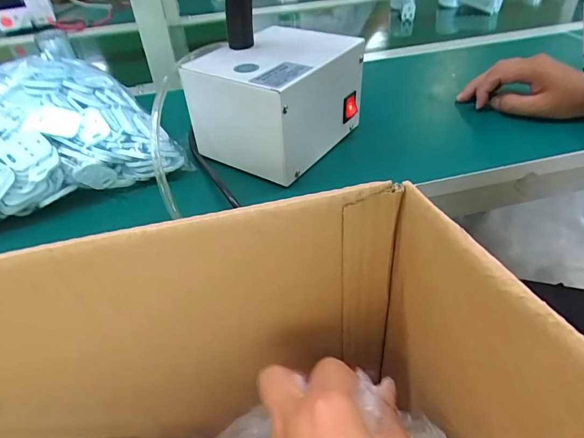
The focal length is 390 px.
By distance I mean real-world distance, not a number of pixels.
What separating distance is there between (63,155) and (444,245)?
35.2 cm

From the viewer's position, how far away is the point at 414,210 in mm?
200

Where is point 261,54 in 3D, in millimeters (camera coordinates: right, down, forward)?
(-31, -166, 389)

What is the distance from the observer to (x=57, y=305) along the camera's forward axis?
0.204m

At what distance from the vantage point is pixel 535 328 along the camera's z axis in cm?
14.0

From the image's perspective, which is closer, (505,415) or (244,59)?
(505,415)

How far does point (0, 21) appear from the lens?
0.970 meters

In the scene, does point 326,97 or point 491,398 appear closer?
point 491,398

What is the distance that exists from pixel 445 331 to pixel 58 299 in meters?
0.204

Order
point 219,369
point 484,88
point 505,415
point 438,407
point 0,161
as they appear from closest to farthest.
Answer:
point 505,415
point 438,407
point 219,369
point 0,161
point 484,88

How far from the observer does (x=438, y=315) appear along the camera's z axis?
203mm

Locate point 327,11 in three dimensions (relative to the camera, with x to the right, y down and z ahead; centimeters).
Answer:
(10.6, -62.0, 115.3)

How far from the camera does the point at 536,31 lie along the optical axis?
0.722 meters

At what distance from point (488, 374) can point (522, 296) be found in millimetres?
54

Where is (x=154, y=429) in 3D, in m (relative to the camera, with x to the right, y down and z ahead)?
(-0.108, 0.166, 0.301)

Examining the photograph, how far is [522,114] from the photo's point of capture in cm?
48.1

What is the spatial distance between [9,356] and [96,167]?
0.206m

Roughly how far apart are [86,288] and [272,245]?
100 mm

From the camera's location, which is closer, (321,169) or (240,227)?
(240,227)

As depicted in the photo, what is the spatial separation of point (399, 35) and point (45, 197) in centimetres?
83.8

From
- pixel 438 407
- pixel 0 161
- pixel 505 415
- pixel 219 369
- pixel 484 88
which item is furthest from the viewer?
pixel 484 88

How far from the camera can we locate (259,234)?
0.203 meters

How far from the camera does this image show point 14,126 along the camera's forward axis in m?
0.360
